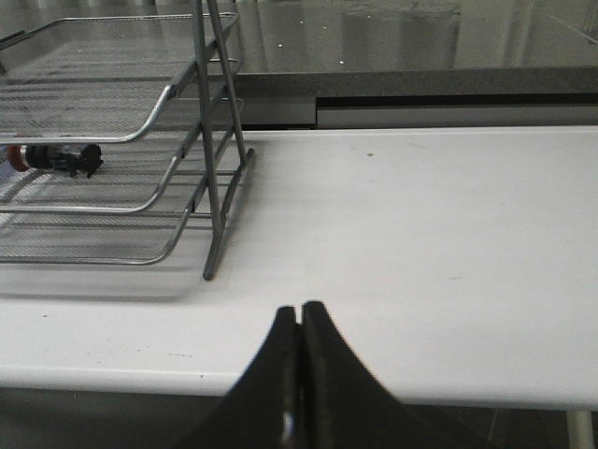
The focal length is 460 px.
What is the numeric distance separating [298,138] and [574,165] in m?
0.385

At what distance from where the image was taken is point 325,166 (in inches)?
25.41

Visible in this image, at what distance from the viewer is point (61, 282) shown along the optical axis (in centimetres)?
47.2

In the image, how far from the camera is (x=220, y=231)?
502 mm

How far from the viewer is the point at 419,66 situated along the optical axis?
697mm

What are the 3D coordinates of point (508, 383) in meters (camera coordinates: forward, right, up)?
(0.353, 0.161, -0.128)

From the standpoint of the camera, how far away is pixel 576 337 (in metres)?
0.386

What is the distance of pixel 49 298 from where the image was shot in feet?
1.481

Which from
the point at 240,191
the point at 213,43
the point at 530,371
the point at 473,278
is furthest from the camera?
the point at 240,191

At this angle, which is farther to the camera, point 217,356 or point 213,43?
point 213,43

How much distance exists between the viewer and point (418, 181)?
604 millimetres

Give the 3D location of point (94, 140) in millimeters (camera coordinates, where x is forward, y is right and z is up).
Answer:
(372, -162, 58)

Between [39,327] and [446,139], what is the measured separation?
575 millimetres

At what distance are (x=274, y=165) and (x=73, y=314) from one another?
0.329m

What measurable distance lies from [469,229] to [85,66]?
1.604ft

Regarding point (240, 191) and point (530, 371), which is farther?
point (240, 191)

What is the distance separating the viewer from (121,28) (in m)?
0.675
